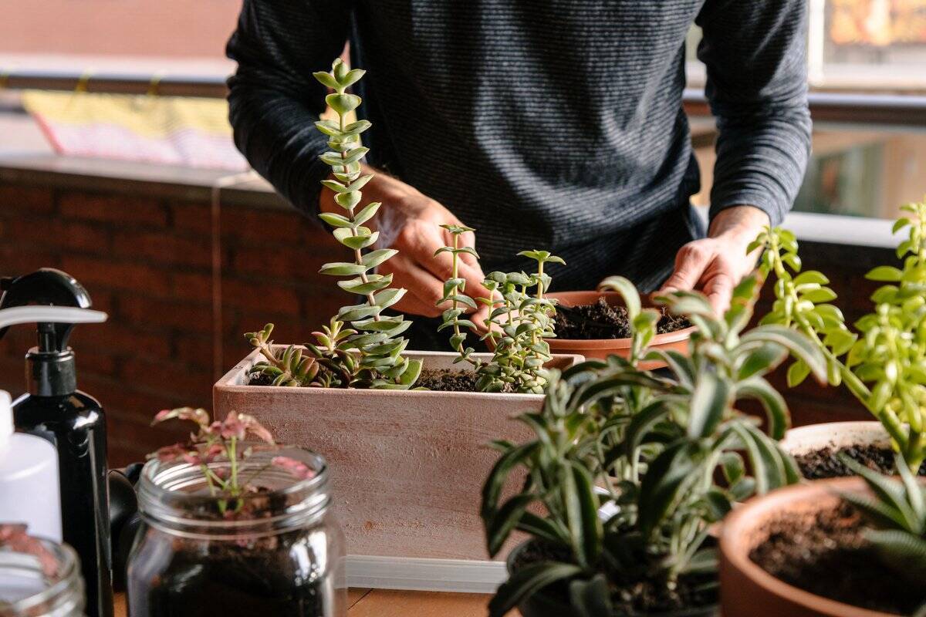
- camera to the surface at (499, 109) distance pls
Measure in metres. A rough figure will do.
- Maybe 1.67 metres.
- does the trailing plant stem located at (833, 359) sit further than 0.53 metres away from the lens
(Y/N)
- Y
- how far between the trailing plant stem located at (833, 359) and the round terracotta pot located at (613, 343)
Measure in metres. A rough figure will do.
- Approximately 0.30 metres.
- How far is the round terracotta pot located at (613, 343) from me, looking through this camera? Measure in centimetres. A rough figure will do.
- It's about 132 centimetres away.
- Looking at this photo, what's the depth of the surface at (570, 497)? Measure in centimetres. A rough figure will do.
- 92 centimetres.
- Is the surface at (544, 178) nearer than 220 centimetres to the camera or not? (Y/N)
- Y
